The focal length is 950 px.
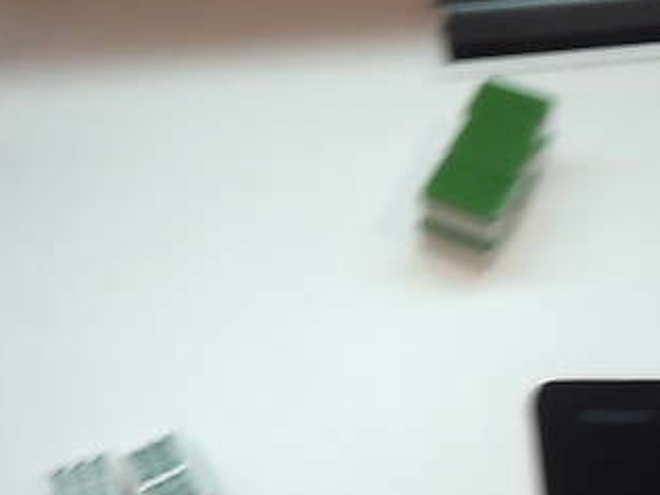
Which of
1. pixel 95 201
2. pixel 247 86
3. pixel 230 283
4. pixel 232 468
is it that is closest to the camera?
pixel 232 468

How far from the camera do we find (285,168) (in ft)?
1.952

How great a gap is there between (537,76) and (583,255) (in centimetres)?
15.3

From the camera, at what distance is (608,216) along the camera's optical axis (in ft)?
1.801

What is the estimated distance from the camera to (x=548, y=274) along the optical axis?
52.6 centimetres

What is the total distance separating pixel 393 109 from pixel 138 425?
0.862ft

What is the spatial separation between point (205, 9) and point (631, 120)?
0.307m

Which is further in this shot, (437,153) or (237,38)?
(237,38)

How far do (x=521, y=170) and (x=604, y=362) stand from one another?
114 mm

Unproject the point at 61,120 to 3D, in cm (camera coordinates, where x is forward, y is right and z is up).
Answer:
(63.8, -17.2, 8.1)

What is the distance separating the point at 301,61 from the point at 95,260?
20.1cm

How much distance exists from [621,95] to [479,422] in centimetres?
26.0

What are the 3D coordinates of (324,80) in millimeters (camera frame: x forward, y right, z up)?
(643, -3, 110)

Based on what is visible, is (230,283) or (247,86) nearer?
(230,283)

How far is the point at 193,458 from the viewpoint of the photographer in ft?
1.508

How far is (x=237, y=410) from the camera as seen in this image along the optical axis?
488mm

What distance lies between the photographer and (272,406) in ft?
1.598

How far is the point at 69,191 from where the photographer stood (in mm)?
598

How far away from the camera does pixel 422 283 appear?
530mm

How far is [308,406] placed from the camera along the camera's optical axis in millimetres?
485

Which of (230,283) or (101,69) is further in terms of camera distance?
(101,69)

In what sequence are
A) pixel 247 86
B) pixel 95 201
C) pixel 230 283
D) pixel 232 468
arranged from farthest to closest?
pixel 247 86, pixel 95 201, pixel 230 283, pixel 232 468

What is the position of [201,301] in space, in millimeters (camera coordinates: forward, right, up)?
(535, -72, -31)
